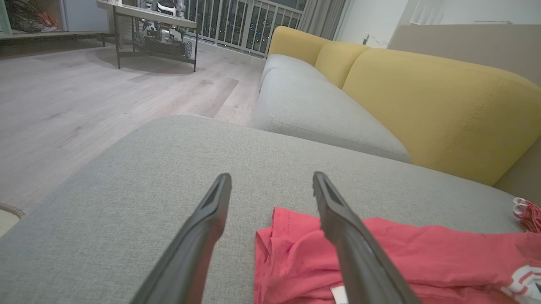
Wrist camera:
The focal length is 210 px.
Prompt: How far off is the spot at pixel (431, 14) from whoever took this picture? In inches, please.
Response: 56 in

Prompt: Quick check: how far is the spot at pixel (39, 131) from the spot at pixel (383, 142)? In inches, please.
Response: 54 in

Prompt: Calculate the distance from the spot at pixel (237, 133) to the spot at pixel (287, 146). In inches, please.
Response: 4 in

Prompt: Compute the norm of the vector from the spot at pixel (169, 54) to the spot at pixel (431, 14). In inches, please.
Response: 92 in

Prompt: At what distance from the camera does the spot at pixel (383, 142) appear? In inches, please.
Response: 28 in

